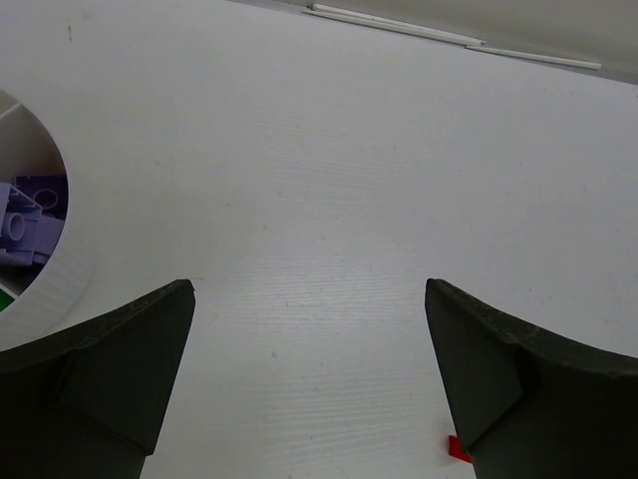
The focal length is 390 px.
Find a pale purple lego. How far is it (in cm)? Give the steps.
Pixel: (21, 214)
Opposite edges: (21, 193), (21, 265)
Span in pixels = 265 - 193 = 72 px
Physical span: about 3.6 cm
Distance = focal length * physical span / span in pixels = 390 * 3.6 / 72 = 19.5 cm
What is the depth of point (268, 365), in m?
0.293
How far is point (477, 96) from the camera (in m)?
0.444
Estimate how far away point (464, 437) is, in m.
0.112
